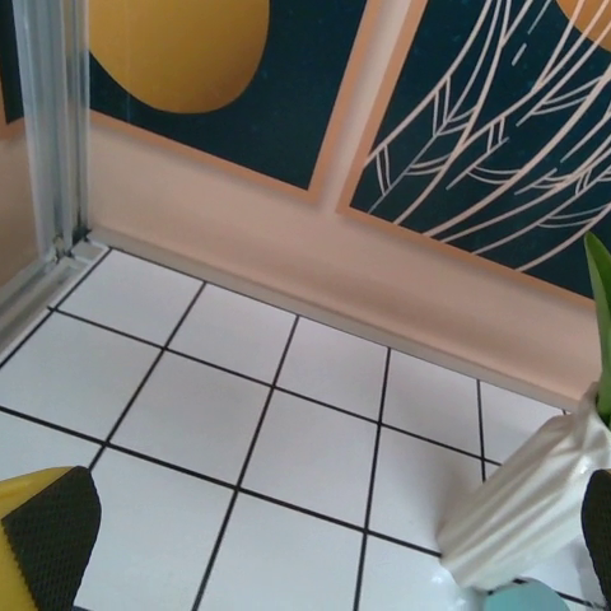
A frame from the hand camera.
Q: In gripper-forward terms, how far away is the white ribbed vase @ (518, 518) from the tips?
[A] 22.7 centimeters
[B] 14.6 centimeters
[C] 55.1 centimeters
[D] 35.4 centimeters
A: [B] 14.6 centimeters
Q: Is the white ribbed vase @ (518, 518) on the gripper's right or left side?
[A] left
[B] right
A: [B] right
